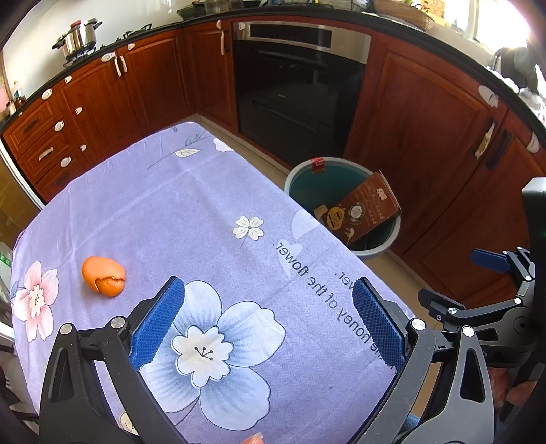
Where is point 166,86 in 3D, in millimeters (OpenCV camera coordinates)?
(-628, -852, 1001)

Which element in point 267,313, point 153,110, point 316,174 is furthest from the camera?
point 153,110

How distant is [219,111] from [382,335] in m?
1.260

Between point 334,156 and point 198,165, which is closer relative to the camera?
point 198,165

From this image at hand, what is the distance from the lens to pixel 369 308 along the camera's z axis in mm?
88

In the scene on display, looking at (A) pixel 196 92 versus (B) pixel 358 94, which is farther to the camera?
(A) pixel 196 92

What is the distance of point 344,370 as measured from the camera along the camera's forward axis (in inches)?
6.53

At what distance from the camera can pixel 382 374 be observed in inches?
6.19

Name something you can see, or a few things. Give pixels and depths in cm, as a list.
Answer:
- orange peel (103, 276): 19.2 cm
- bin (389, 239): 32.2 cm
- purple flowered tablecloth (191, 205): 28.7 cm
- black oven (293, 92): 63.5 cm

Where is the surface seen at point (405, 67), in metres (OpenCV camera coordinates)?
(0.326, -0.363, 0.308)

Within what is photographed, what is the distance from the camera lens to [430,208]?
47.6 cm

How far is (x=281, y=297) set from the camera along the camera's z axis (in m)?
0.215

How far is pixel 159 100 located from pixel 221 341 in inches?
54.53

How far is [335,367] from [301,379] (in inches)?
1.45

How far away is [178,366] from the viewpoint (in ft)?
0.542

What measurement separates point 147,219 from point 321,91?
59.8 centimetres

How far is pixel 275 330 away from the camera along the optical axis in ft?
0.637

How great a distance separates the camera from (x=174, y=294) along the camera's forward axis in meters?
0.099
